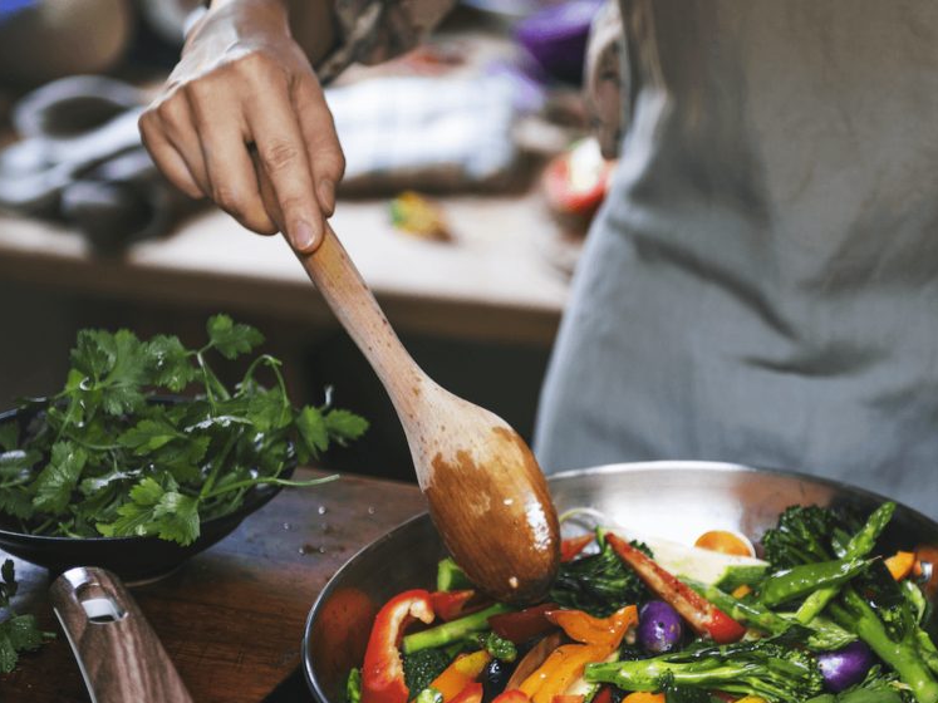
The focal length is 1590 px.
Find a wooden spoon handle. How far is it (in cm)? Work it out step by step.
Pixel: (355, 309)
Edges: (250, 152), (417, 409)
Span in the image = sqrt((417 - 250)**2 + (409 - 152)**2) = 306 px
True span ~ 13.1 cm
Distance = focal length * true span / span in the image = 1590 * 13.1 / 306 = 68.1 cm
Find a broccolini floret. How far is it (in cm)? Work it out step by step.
Pixel: (722, 672)
Edges: (587, 669), (820, 672)
Span in the image = sqrt((820 - 587)**2 + (672 - 669)**2) = 233 px
True span ~ 9.2 cm
Distance = focal length * true span / span in the image = 1590 * 9.2 / 233 = 62.8 cm
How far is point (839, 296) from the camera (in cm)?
87.8
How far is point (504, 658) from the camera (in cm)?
65.7
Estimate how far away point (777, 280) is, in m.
0.884
